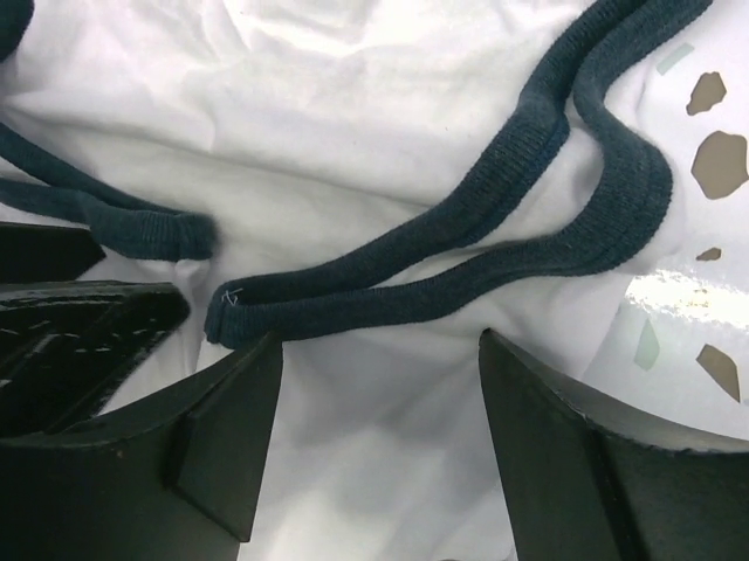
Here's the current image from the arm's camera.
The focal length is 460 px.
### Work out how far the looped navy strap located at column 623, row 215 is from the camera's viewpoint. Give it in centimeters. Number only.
10

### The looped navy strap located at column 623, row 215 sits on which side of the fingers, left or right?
right

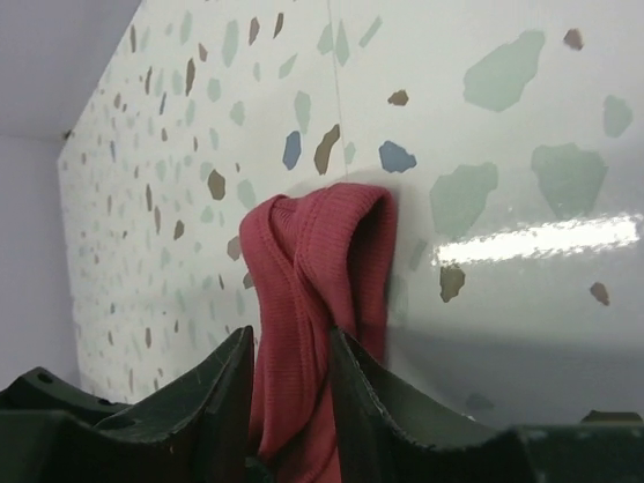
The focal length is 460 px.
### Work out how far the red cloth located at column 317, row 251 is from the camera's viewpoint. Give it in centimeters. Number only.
15

